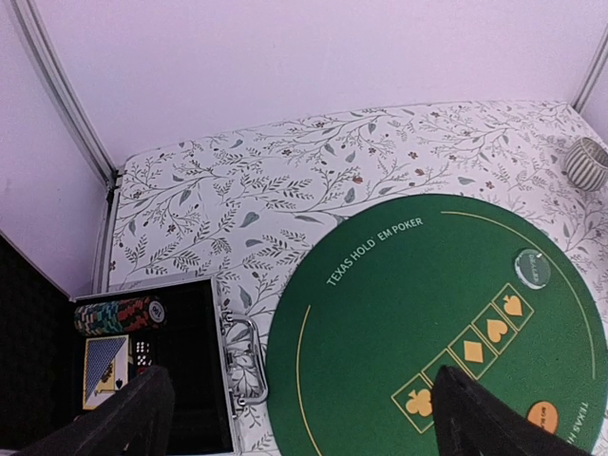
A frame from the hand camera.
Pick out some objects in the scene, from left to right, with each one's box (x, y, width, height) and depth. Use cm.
1. black open case: [0, 238, 266, 217], 26.8 cm
2. playing card deck: [83, 335, 45, 75], 30.2 cm
3. green poker mat: [266, 195, 342, 261], 38.1 cm
4. poker chip: [514, 249, 37, 41], 37.6 cm
5. orange round button: [527, 401, 32, 33], 26.7 cm

